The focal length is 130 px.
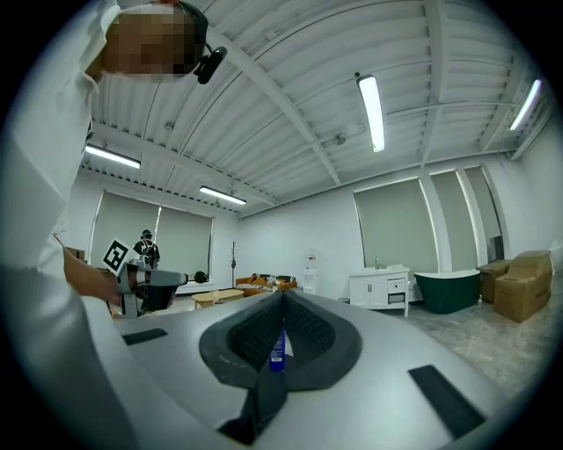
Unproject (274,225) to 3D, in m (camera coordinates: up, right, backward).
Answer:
(0.003, -0.280, -4.088)

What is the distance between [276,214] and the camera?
412.3 cm

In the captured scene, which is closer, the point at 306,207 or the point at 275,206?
the point at 306,207

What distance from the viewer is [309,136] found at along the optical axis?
1.668 metres

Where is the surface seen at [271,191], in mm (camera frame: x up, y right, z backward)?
(962, -350, -3613)

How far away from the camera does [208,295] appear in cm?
201.2

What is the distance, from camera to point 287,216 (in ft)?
12.735

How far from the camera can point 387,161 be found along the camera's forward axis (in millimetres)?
2270

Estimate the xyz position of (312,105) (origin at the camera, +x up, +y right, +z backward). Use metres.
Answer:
(1.580, 0.377, -1.355)

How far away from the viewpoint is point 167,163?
2.048 meters

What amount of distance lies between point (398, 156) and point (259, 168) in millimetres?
3000

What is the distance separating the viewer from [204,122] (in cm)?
144.4

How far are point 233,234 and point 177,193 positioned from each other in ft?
7.851

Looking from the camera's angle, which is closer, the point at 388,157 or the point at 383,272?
the point at 383,272

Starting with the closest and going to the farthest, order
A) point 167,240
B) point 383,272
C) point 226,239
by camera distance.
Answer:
point 383,272 < point 167,240 < point 226,239

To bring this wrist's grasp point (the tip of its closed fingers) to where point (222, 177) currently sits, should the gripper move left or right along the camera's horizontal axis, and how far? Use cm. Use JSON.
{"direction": "left", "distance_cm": 132.9}

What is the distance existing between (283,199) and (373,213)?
2397 mm

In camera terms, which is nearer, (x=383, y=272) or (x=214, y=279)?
(x=383, y=272)

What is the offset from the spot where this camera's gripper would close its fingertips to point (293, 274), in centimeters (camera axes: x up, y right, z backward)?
(-126.3, 26.0, -330.1)

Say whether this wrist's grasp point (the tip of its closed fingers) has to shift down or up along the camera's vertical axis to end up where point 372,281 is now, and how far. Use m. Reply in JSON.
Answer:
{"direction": "down", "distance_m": 0.909}

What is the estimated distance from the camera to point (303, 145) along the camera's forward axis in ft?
6.773

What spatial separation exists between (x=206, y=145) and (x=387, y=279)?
380.1cm

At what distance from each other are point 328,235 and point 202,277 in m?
3.922

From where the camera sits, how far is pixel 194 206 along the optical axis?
3752 millimetres

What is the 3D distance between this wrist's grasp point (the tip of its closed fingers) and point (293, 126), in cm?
220.2

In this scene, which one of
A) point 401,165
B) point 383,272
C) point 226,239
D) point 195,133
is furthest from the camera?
point 226,239

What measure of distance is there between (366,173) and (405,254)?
1.916 metres
